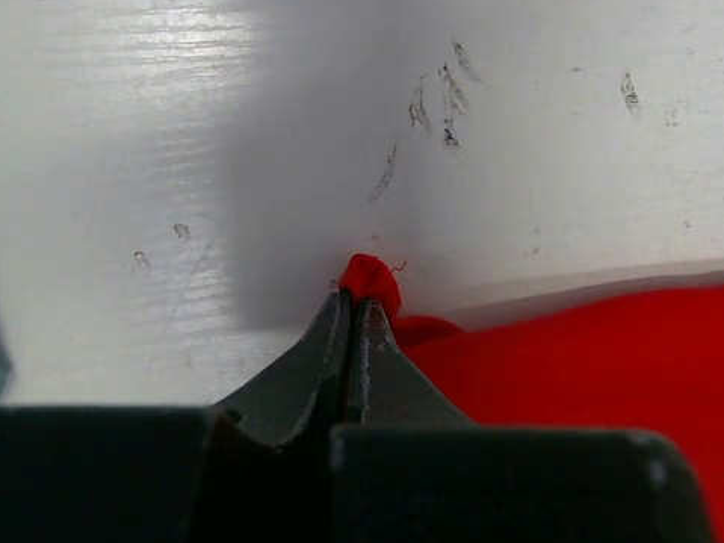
Prompt: Between the spot at (x=333, y=71) and the red cloth at pixel (x=686, y=374), which is at greater depth?
Response: The red cloth at pixel (x=686, y=374).

Prompt: How far off is the spot at (x=496, y=207) from whoever took this picture (mm)?
Response: Approximately 153 millimetres.

Prompt: From this vantage point, how far off is the spot at (x=179, y=212) (mm)?
Response: Approximately 145 millimetres.

Prompt: If you stretched a string from the spot at (x=333, y=71) straight to the red cloth at pixel (x=686, y=374), how long would it be (mm)?
Response: Approximately 136 millimetres.

Prompt: distance from camera to the spot at (x=106, y=286) (mm)?
Response: Approximately 151 millimetres.

Prompt: How far back from the lens is the spot at (x=247, y=86) (mm)?
Response: Approximately 134 millimetres.

Prompt: Find the real distance, not the image one, between the spot at (x=64, y=76) and the spot at (x=496, y=207). Use mm.
Response: Approximately 107 millimetres.

Prompt: i need the depth for the spot at (x=556, y=152)
Use mm.
Response: Approximately 148 millimetres.

